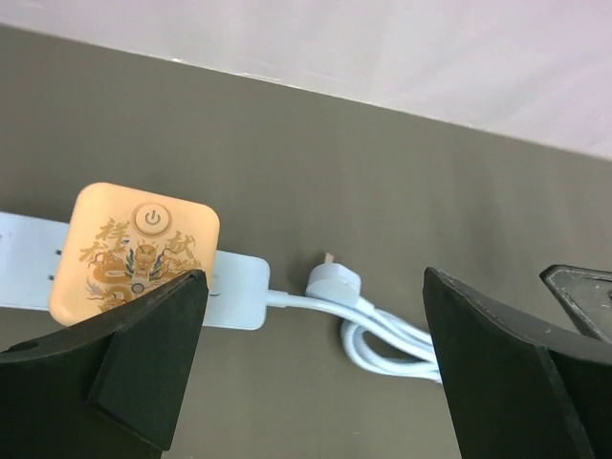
[request] Which way is the plug from the fingertips, left or right, and how far?
[reply] Right: 1.3cm
[request] How far ahead of your fingertips is the plug, counting only the way the gripper faces?
[A] 5.2cm
[B] 10.8cm
[reply] [A]
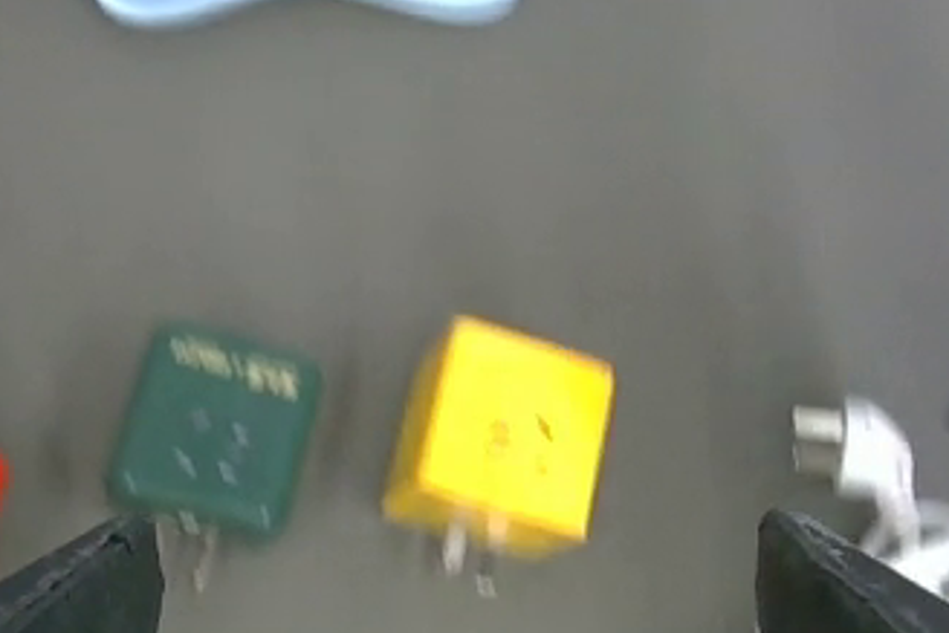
[request] Which way is the dark green plug near (221, 408) from the fingertips, left or right, and how far?
[A] left: 7.2cm
[B] right: 7.2cm
[reply] [A]
[request] How far ahead of your fingertips is the dark green plug near (221, 408), counting only the way the gripper faces?
[A] 4.5cm
[B] 14.0cm
[C] 7.9cm
[D] 2.6cm
[reply] [B]
